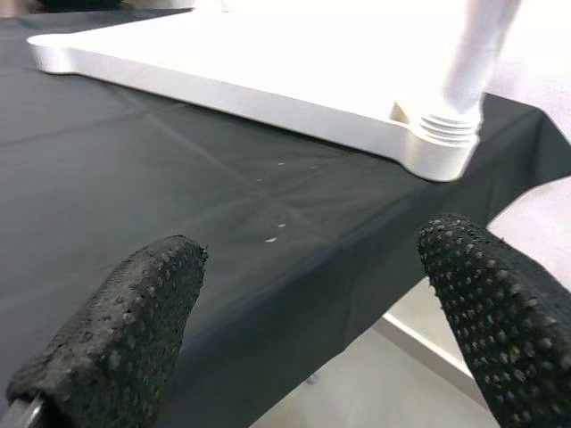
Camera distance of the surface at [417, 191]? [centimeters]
Approx. 28.7 centimeters

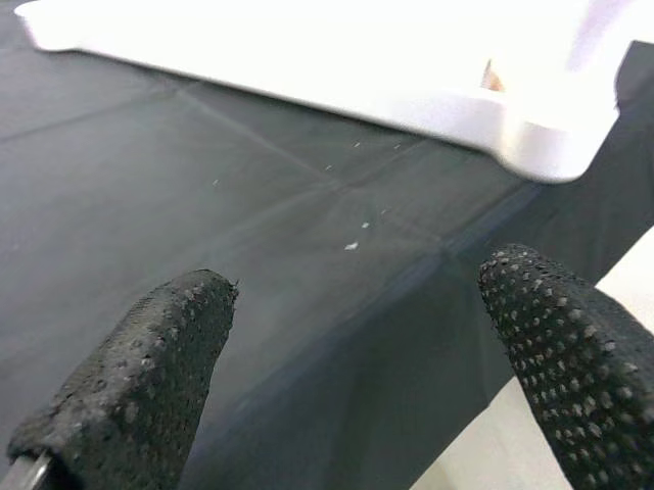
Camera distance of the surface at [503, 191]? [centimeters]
Approx. 23.6 centimeters

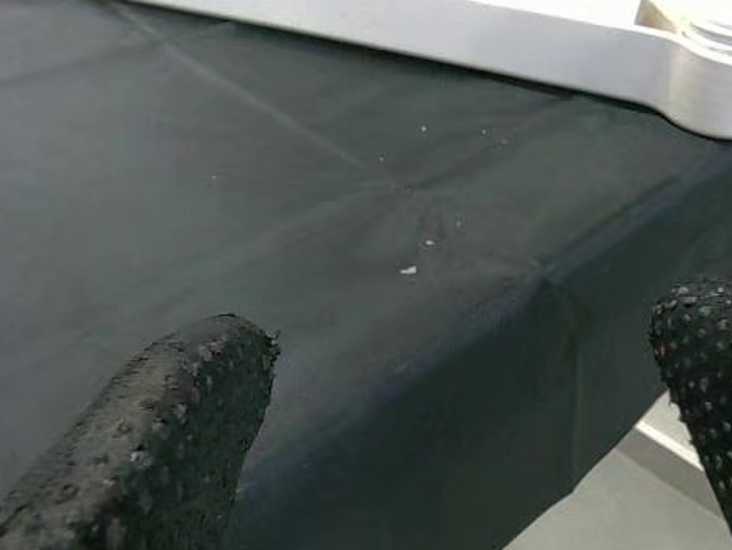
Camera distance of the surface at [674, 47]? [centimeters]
Approx. 26.1 centimeters

